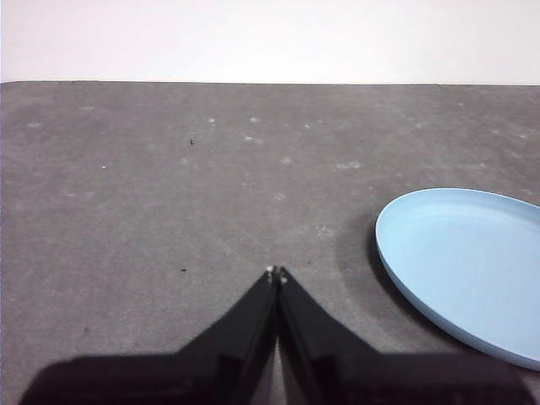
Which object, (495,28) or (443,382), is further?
(495,28)

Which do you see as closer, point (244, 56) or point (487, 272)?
point (487, 272)

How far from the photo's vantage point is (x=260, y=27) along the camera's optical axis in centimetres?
69.7

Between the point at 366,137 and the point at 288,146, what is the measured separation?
0.399ft

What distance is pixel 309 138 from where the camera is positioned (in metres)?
0.533

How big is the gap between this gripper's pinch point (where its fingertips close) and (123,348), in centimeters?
15.3

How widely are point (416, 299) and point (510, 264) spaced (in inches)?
4.66

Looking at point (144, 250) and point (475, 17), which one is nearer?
point (144, 250)

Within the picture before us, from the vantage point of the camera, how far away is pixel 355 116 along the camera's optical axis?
2.042ft

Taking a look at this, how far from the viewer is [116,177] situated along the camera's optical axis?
410 mm

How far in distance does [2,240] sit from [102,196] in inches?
3.59

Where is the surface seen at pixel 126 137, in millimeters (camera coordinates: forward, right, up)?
(499, -194, 86)

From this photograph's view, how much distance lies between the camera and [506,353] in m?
0.218

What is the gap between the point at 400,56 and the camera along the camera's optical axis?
30.38 inches

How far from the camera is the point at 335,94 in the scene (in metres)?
0.715

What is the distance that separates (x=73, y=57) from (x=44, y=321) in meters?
0.573

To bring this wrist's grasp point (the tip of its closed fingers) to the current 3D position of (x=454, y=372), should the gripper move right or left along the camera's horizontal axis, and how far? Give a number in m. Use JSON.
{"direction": "right", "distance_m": 0.025}

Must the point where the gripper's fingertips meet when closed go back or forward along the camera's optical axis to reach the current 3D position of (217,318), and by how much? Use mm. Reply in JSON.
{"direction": "forward", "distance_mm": 127}

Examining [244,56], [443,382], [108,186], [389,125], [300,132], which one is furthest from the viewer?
[244,56]

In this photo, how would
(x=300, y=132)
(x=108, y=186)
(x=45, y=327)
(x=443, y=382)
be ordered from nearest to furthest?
(x=443, y=382) → (x=45, y=327) → (x=108, y=186) → (x=300, y=132)

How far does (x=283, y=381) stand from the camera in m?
0.225

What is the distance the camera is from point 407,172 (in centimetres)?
46.6

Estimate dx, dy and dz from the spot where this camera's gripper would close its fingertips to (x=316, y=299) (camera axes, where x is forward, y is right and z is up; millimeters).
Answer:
(148, 30, -43)

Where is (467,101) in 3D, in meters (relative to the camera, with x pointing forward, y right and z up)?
(0.727, 0.361, 0.192)

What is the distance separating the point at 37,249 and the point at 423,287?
304mm

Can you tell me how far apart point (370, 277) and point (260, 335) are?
0.228 m

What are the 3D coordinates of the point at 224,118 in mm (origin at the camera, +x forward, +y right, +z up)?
(579, -79, 128)
